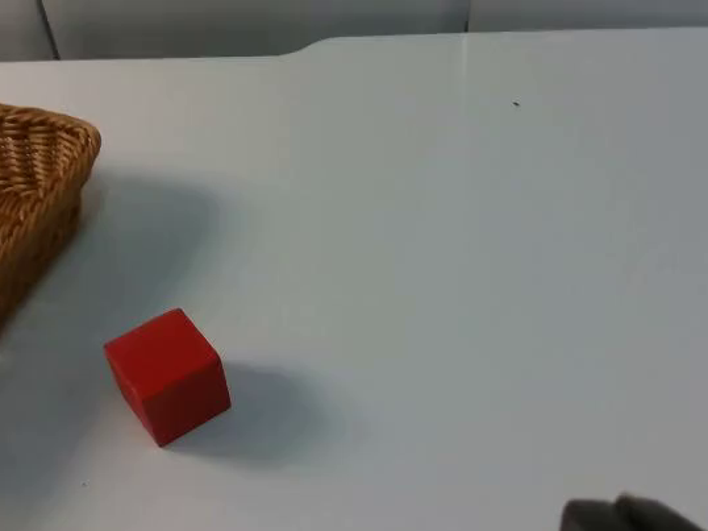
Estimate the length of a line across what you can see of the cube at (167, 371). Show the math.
Real span ≈ 6.8 cm
Endpoints: (141, 325), (199, 425)
Span in the image = √((199 - 141)² + (425 - 325)²) = 116 px
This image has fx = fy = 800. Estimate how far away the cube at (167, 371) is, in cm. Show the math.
Depth = focal length · real span / span in the image = 800 · 6.8 / 116 = 46.9 cm
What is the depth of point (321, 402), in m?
0.484
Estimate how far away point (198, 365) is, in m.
0.441
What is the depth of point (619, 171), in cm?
60.9
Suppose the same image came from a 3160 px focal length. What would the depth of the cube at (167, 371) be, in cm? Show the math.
Depth = focal length · real span / span in the image = 3160 · 6.8 / 116 = 185.2 cm
